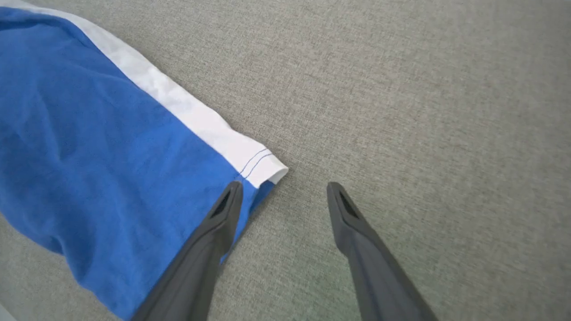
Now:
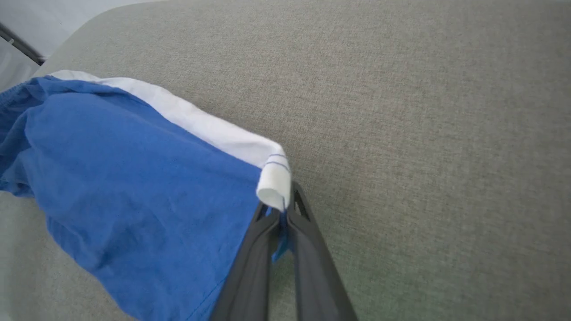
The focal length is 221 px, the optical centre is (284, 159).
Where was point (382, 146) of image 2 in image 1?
[392, 146]
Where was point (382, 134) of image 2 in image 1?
[394, 134]
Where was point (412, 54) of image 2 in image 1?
[438, 44]
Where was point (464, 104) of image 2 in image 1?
[480, 112]
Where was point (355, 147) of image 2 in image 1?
[364, 144]
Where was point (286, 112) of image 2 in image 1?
[293, 91]
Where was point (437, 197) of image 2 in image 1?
[437, 208]
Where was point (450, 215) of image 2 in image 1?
[445, 226]
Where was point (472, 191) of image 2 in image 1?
[470, 206]
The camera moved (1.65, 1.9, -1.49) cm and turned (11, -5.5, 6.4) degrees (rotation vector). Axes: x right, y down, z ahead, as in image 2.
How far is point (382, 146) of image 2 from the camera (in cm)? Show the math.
Match in image 1: (392, 146)
Lens distortion: small
With the camera's turn undone = (392, 146) rotated by (-11, 5.5, -6.4) degrees = (420, 175)
Parallax in x = 420 - 382 = 38 px
Pixels from centre = 420 - 284 = 136 px
Depth = (focal length * move right - pixels from centre * move ahead) / parallax = (221 * 1.65 - 136 * (-1.49)) / 38 = (364.65 - (-202.64)) / 38 = 567.29 / 38 = 14.9 cm
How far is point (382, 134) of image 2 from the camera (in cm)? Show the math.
Match in image 1: (394, 134)
Lens distortion: small
With the camera's turn undone = (394, 134) rotated by (-11, 5.5, -6.4) degrees = (419, 162)
Parallax in x = 419 - 382 = 37 px
Pixels from centre = 419 - 284 = 135 px
Depth = (focal length * move right - pixels from centre * move ahead) / parallax = (221 * 1.65 - 135 * (-1.49)) / 37 = (364.65 - (-201.15)) / 37 = 565.8 / 37 = 15.3 cm
